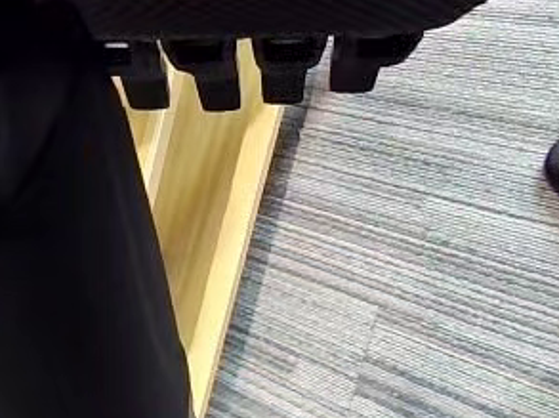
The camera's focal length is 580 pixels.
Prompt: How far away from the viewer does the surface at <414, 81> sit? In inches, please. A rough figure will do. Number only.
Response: 24

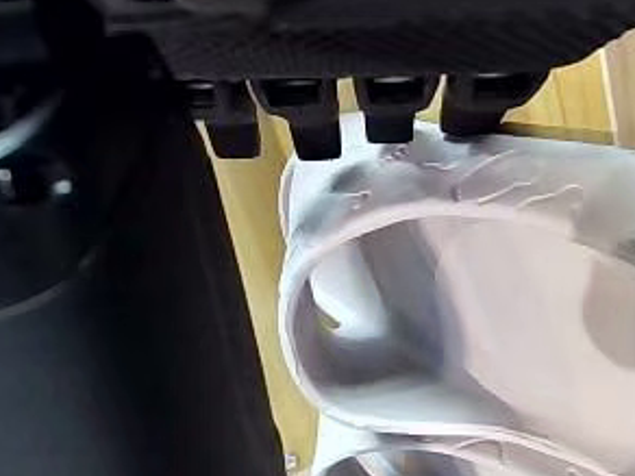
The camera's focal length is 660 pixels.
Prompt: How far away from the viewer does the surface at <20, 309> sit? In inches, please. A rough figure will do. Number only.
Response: 2

